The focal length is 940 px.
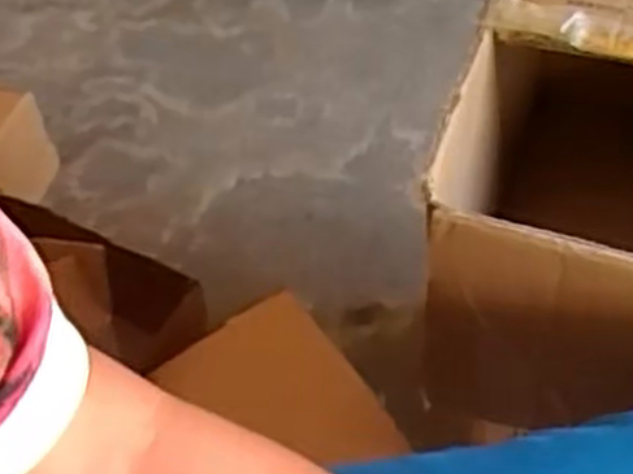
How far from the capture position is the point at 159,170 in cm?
109.1

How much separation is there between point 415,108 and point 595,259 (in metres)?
0.647

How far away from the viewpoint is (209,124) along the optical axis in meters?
1.135

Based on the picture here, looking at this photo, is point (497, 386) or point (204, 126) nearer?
point (497, 386)

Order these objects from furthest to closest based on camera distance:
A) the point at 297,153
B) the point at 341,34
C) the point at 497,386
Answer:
the point at 341,34, the point at 297,153, the point at 497,386

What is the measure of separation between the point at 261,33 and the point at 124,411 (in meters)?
0.894

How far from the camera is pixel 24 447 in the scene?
31.3 cm

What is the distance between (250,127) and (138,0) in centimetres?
30.6

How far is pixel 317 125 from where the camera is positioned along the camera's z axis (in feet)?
3.656

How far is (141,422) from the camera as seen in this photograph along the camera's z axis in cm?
35.9

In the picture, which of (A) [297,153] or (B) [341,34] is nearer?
(A) [297,153]

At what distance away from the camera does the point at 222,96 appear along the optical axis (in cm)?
114.4

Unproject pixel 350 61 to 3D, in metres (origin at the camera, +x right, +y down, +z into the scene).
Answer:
(0.041, -0.214, 1.161)

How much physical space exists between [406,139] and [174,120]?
26.9 cm

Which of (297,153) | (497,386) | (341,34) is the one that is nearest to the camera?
(497,386)

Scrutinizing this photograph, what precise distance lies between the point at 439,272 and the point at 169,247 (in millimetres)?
547

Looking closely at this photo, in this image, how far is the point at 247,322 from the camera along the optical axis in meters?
0.822

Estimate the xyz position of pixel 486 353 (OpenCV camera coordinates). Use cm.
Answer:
(9.7, 6.7, 54.3)

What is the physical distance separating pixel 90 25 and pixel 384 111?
398 millimetres

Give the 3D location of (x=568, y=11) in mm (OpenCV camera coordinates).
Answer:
(158, -144, 574)

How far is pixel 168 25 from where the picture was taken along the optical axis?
1.252 m

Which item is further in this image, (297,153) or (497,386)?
(297,153)

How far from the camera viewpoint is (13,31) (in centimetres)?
128.6
